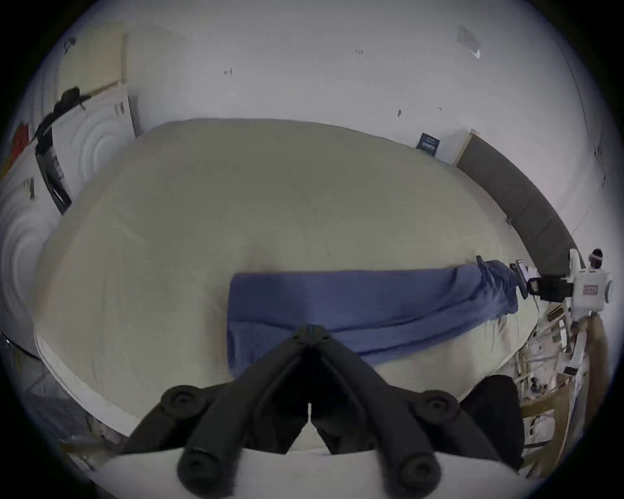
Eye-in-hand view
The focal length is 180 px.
1. How long would a straight line from the surface at [378, 124] to the surface at [327, 106] be?
[A] 2559 millimetres
[B] 324 millimetres
[C] 1285 millimetres
[D] 645 millimetres
[B] 324 millimetres
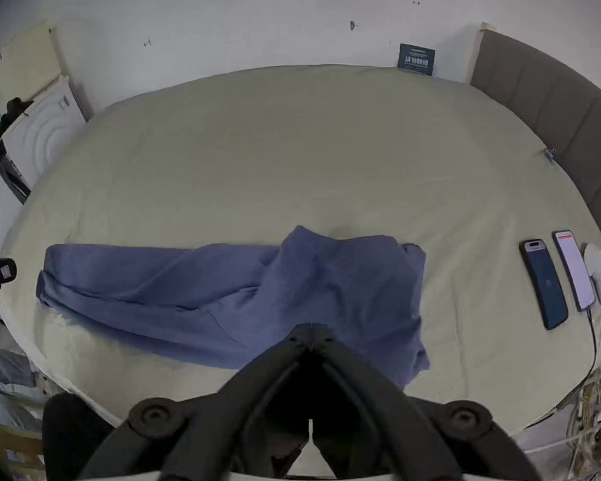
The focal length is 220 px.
2. How long would a straight line from the surface at [486, 271] to the surface at [489, 116] be?
[A] 553 millimetres
[B] 254 millimetres
[A] 553 millimetres
